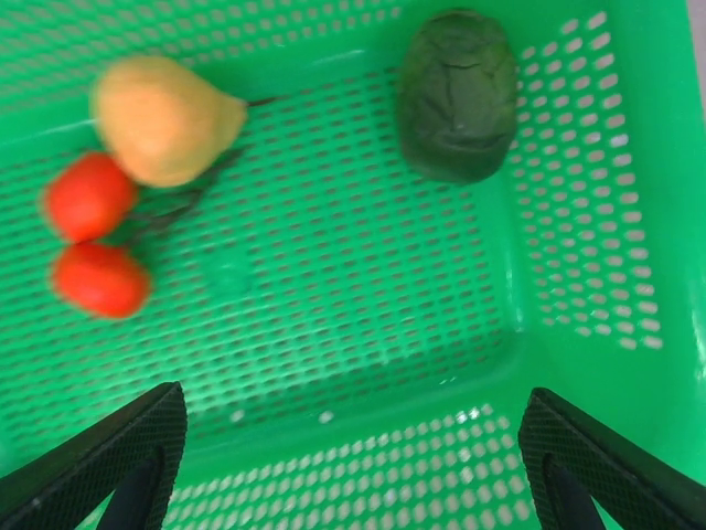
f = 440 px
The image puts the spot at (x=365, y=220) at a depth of 236 mm.
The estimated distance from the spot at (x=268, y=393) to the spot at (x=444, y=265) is 121 mm.
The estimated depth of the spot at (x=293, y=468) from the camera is 222 mm.
